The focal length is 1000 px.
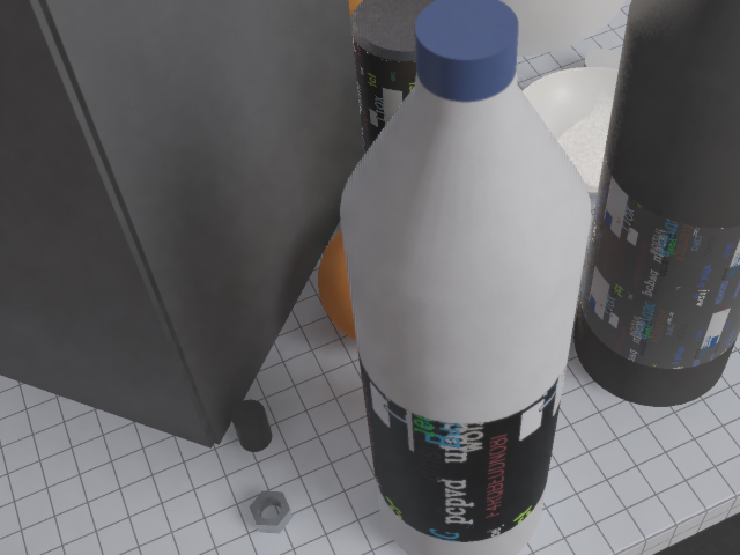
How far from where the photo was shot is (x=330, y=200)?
63.0cm

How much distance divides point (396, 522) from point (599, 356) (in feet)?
0.488

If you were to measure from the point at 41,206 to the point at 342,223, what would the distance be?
14.9cm

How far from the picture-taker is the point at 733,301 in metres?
0.487

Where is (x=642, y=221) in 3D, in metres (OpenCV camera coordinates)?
(0.123, -0.025, 0.453)

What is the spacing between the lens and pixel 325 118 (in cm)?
58.5

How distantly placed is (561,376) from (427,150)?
136 millimetres

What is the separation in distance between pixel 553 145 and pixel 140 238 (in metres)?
0.184

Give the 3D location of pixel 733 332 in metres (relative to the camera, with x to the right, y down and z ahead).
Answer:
(0.189, 0.029, 0.520)

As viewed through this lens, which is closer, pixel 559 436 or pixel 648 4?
pixel 648 4

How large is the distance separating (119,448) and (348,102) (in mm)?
246

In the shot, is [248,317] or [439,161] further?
[248,317]

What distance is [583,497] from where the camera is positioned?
53.0 cm

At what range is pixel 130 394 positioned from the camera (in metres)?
0.547

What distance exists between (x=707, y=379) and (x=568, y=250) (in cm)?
25.6

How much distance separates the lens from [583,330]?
56.0 cm

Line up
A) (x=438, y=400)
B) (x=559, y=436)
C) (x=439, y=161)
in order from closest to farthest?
(x=439, y=161) < (x=438, y=400) < (x=559, y=436)

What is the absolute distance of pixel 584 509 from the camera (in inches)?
20.70

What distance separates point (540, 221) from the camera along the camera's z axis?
1.051ft

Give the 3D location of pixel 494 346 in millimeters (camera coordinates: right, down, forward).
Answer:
(43, 24, 345)

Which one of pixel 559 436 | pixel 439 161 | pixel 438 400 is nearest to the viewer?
pixel 439 161

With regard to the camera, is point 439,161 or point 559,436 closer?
point 439,161

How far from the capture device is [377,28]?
1.985 ft
